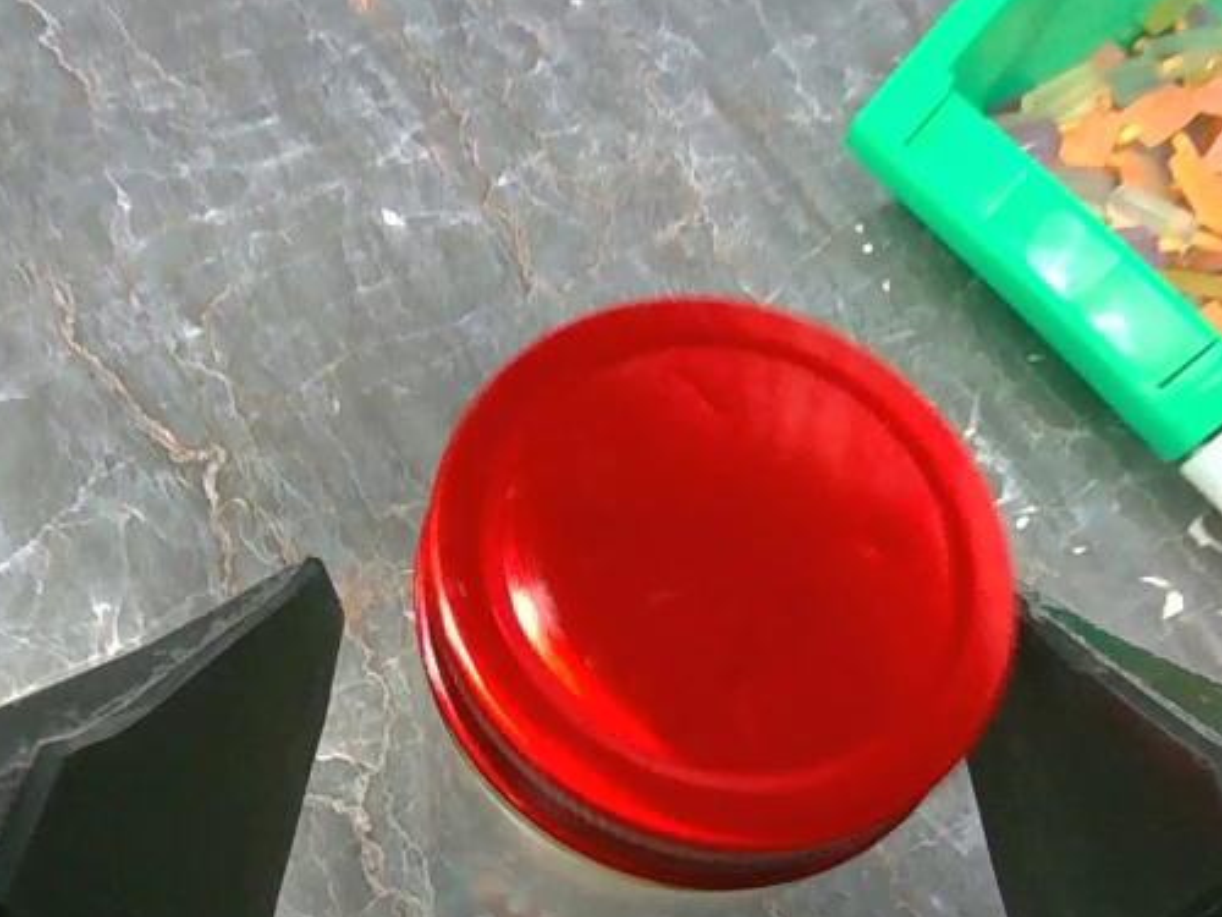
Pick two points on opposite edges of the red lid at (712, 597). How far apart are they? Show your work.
Actual size: about 6.0 cm
Endpoints: (495, 379), (918, 803)
Size in pixels = sqrt((918 - 495)^2 + (803 - 379)^2) = 599 px
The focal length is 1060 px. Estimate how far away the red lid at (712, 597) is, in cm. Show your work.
Depth = focal length * actual size / size in pixels = 1060 * 6.0 / 599 = 10.6 cm
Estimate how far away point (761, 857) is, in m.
0.095
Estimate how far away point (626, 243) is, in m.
0.285
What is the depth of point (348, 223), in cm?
27.1
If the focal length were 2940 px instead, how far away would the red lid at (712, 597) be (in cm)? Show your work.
Depth = focal length * actual size / size in pixels = 2940 * 6.0 / 599 = 29.4 cm
